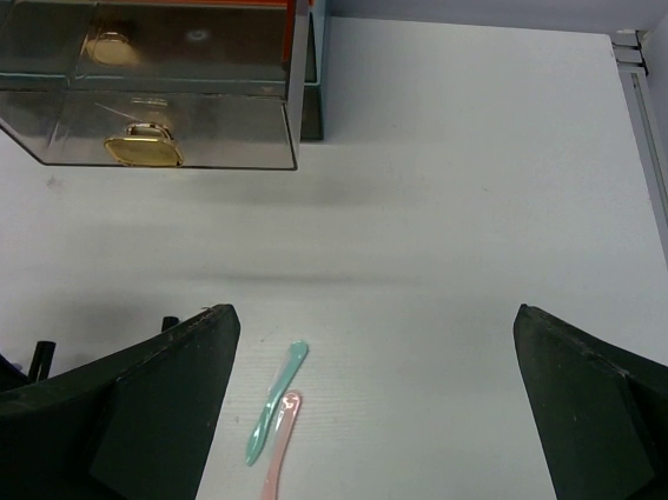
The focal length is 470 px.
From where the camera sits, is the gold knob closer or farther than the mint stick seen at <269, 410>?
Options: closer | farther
closer
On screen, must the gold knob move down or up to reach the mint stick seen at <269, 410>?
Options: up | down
down
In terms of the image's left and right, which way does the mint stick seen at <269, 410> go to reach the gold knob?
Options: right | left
left
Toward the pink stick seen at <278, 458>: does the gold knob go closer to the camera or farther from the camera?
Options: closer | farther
farther
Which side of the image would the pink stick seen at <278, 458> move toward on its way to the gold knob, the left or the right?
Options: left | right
left
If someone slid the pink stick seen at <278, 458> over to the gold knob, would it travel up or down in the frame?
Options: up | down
up
